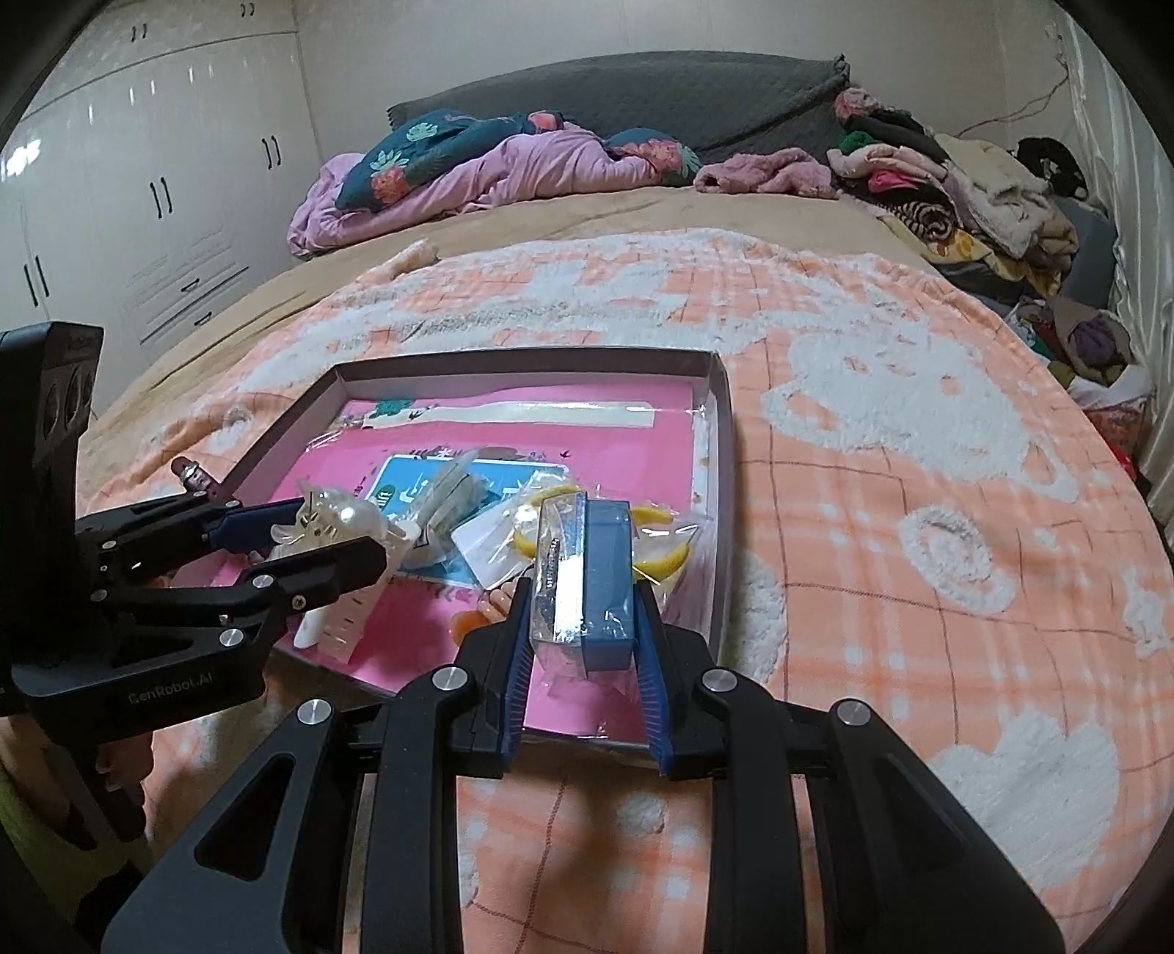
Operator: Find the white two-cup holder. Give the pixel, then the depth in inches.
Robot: Not in frame.
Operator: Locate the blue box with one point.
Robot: (606, 580)
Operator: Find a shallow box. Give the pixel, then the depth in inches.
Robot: (723, 456), 8.1 inches
